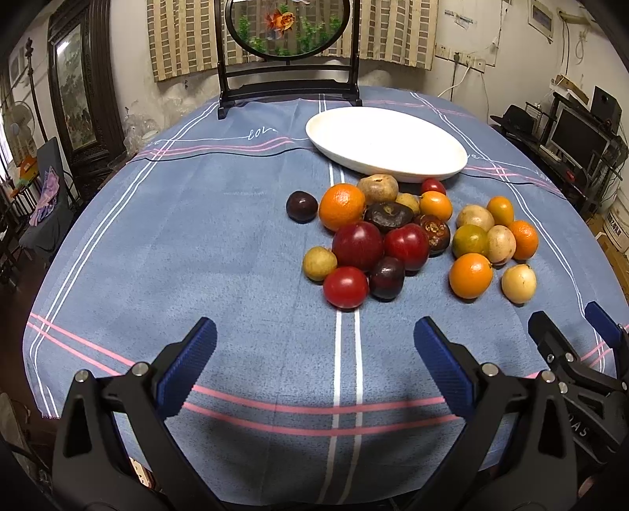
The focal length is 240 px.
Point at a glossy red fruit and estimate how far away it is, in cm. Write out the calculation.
Position in the image: (346, 286)
Endpoints: (322, 287), (368, 287)
Size in the image = 368 - 322 = 46 px
Physical size ≈ 3.3 cm
Distance from the camera = focal length × physical size / size in the image = 240 × 3.3 / 46 = 17.2 cm
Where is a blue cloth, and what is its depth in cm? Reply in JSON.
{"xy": [177, 242], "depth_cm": 22.0}
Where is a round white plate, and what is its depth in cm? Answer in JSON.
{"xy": [370, 140], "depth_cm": 36.2}
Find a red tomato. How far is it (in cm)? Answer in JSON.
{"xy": [431, 183], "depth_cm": 24.7}
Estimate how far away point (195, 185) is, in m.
0.286
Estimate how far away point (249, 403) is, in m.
0.121
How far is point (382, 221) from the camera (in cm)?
21.2
